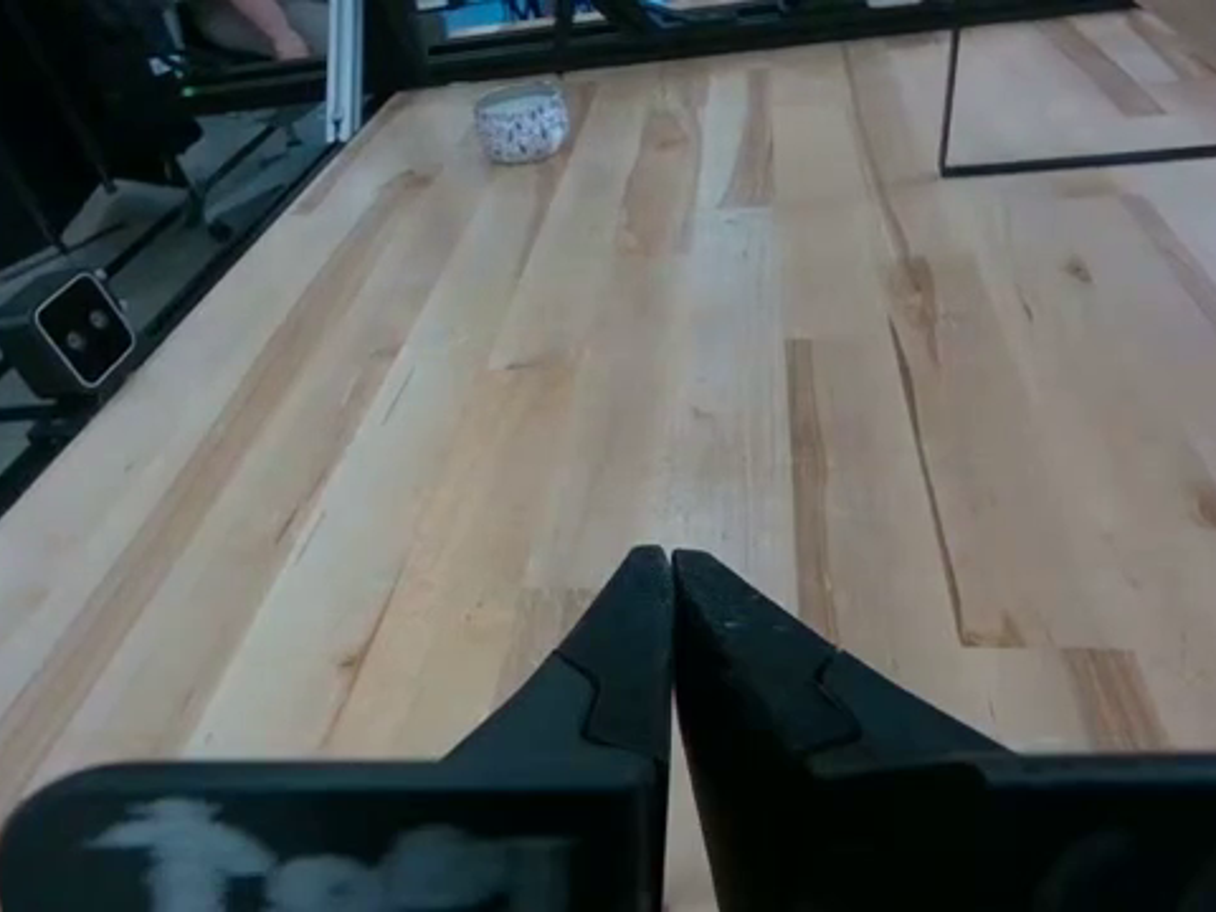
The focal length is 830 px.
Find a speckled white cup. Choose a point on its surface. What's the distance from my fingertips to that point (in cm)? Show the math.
Where the fingertips would meet: pixel (685, 593), depth ≈ 10.9 cm
Speckled white cup: pixel (523, 117), depth ≈ 52.8 cm
Forward = object depth − fingertip depth = 52.8 − 10.9 = 41.9 cm
Right of the fingertips ≈ -6.3 cm
Down from the fingertips ≈ -23.4 cm
Total distance = √(forward² + right² + down²) = √(41.9² + (-6.3)² + (-23.4)²) = 48.4 cm
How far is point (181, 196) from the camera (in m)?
3.055
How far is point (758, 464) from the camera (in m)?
0.297
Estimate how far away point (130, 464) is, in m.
0.355
